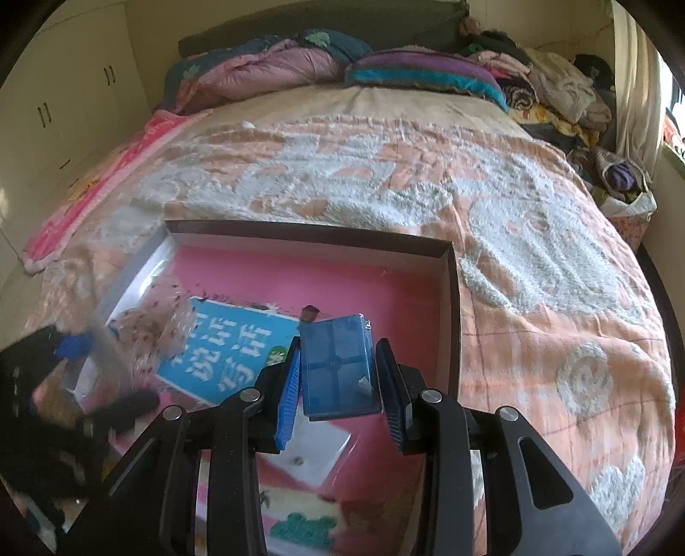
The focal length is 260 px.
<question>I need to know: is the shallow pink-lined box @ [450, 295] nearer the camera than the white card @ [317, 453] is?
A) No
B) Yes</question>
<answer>A</answer>
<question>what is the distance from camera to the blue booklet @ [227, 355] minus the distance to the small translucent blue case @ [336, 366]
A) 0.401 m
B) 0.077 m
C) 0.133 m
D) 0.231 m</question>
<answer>B</answer>
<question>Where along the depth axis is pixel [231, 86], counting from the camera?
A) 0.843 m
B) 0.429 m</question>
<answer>A</answer>
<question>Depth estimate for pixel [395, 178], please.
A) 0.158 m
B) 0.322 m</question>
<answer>B</answer>
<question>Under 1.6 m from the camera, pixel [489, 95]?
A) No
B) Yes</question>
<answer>B</answer>
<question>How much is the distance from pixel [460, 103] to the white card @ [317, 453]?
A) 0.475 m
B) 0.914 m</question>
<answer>B</answer>
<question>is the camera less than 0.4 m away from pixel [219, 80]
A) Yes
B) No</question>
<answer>B</answer>
